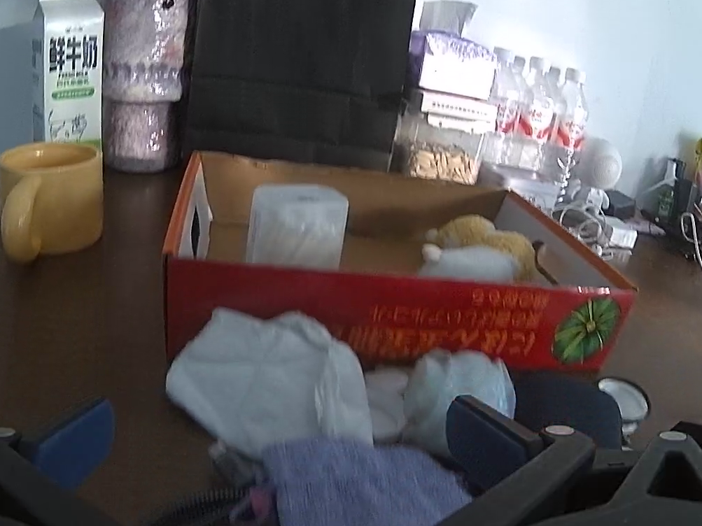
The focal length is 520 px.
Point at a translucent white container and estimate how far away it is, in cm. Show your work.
Pixel: (297, 226)
Edge pixels: (248, 220), (345, 230)
Size in the image = √((345 − 248)² + (230 − 220)²) = 98 px
Real size ≈ 6.9 cm
Depth = focal length × real size ÷ size in the image = 520 × 6.9 ÷ 98 = 36.6 cm
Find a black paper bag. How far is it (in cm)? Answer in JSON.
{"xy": [301, 47], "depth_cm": 58.0}
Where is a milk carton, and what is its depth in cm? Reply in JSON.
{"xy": [68, 68], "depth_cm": 52.3}
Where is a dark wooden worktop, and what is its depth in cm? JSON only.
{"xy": [5, 337], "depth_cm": 30.9}
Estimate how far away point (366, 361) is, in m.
0.319
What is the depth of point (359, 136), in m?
0.620
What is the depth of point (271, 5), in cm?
56.0
